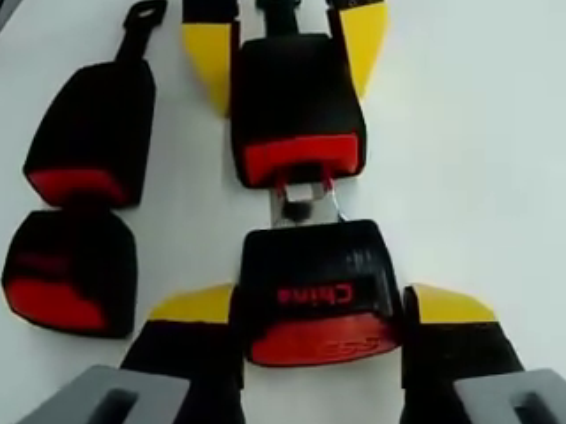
- How far does the surface at column 490, row 313 lie from the point of view of this shot (millimeters)? Number only.
= 87
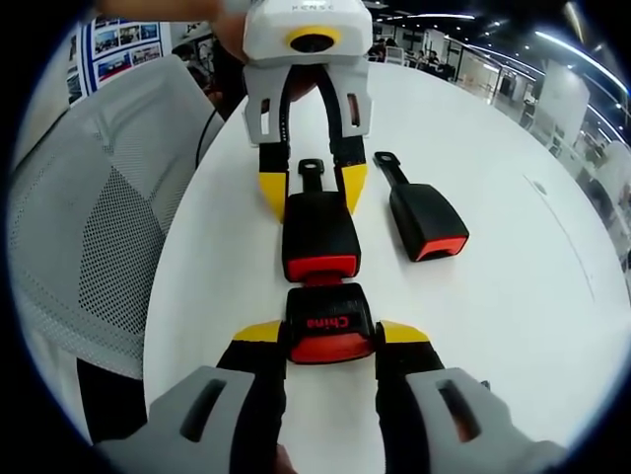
- How far does the surface at column 201, row 274 lie from the point of view of this shot (millimeters)? Number only.
= 151
